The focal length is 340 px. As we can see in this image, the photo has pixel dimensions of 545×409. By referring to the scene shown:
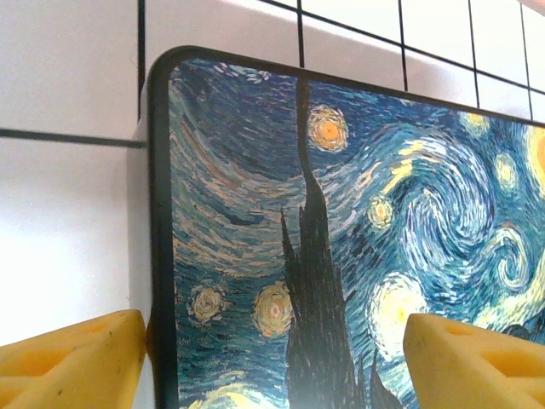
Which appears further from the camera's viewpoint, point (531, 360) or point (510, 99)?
point (510, 99)

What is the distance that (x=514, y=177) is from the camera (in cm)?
17.2

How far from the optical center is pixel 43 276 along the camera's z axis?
145mm

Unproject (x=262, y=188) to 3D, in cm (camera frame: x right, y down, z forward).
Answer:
(-0.3, -0.5, 10.3)

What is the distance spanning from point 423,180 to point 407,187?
0.035 feet

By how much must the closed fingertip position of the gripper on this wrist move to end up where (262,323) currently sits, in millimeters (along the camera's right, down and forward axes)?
(-4, 0, 5)

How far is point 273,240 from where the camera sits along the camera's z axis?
0.103 m

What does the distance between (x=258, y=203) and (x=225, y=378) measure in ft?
0.164

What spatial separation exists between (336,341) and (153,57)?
162 mm

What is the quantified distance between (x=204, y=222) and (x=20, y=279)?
0.103 metres

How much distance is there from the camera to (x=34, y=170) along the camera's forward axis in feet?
0.482

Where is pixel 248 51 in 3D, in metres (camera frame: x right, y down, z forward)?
(-0.014, -0.094, 0.203)

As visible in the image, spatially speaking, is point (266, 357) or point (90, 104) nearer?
point (266, 357)

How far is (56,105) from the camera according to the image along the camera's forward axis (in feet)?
0.502

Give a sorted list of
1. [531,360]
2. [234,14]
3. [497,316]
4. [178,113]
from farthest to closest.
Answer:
[234,14], [497,316], [178,113], [531,360]

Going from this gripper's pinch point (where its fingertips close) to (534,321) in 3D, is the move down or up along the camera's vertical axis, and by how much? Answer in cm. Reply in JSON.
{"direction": "down", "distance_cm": 2.4}

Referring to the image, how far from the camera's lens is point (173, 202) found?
90 mm

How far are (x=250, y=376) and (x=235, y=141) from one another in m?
0.068

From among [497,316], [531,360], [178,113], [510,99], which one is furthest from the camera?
[510,99]

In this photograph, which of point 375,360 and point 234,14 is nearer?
point 375,360

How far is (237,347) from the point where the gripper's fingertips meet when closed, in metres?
0.012

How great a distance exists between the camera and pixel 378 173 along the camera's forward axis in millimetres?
127

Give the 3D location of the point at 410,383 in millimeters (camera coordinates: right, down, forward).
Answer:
(52, 66, 124)

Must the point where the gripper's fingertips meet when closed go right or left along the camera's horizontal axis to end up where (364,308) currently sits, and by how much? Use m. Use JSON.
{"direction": "right", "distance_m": 0.031}

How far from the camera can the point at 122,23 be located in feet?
0.556

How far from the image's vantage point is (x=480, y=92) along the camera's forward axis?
32.0cm

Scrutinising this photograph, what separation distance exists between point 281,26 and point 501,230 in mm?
174
